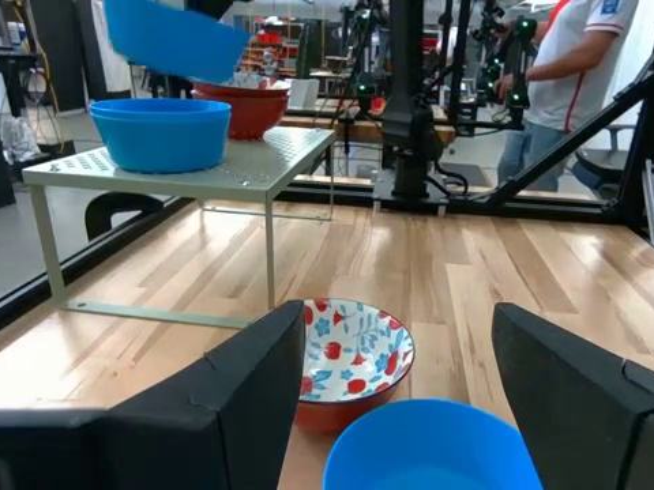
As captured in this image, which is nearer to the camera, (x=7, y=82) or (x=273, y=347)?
(x=273, y=347)

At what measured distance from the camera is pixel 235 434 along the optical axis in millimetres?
63

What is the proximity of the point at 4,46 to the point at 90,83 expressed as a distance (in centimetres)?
61.1

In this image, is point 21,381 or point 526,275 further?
point 526,275

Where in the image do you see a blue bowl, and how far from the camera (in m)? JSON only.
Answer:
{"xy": [161, 132], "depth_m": 0.370}

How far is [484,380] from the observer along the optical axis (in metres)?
0.349

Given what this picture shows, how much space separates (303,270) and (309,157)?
0.135 m

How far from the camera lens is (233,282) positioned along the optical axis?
51.0cm

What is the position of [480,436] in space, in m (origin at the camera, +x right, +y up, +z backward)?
(0.090, -0.113, -0.250)

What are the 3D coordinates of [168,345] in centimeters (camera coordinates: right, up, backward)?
(-13.9, -8.8, -40.1)

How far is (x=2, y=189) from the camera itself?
10.850 feet

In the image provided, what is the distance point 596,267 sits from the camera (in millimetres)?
546

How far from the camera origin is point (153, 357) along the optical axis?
0.387m

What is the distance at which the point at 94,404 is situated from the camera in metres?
0.335

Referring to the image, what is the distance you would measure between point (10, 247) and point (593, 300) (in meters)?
3.012

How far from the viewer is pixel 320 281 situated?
51.4 centimetres

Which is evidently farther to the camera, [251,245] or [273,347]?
[251,245]

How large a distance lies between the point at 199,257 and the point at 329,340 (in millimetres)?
282
